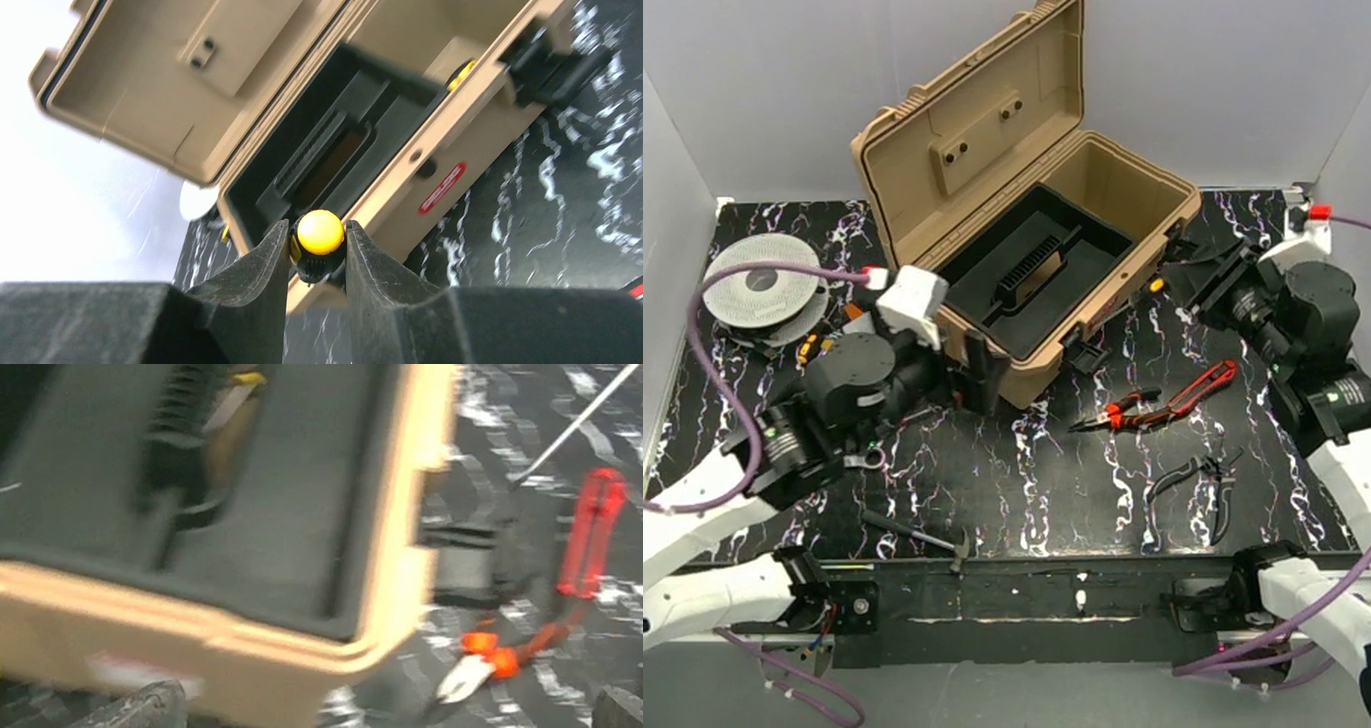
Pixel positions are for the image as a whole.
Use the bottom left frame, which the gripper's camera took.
is the camera less than 20 centimetres away from the surface at (216, 722)
True or false? Answer: False.
is the camera less than 90 centimetres away from the surface at (155, 372)
True or false? Answer: True.
is the camera less than 50 centimetres away from the surface at (98, 566)
True or false? Answer: True.
is the camera less than 65 centimetres away from the surface at (358, 709)
True or false? Answer: True.
is the camera less than 60 centimetres away from the surface at (77, 440)
True or false? Answer: True.
is the camera less than 50 centimetres away from the surface at (7, 435)
True or false? Answer: True.
